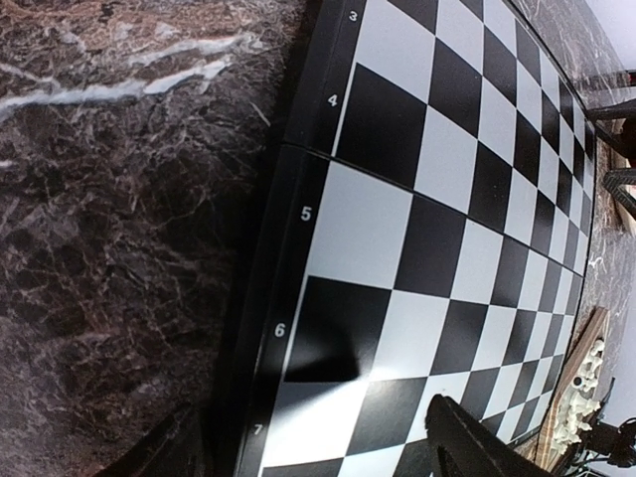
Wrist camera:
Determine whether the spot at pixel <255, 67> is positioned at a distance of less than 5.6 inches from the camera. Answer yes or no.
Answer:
yes
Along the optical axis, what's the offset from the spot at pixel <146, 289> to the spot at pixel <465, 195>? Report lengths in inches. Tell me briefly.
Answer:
Close to 1.5 inches.
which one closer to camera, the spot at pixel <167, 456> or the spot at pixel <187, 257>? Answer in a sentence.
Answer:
The nearer one is the spot at pixel <167, 456>.
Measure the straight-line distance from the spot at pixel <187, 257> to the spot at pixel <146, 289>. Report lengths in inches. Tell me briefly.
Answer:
Looks like 0.6 inches.
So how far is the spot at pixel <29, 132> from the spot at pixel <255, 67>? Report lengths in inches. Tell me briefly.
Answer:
Looks like 2.7 inches.
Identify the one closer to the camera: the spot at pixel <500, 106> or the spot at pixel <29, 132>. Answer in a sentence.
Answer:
I'd say the spot at pixel <29, 132>.
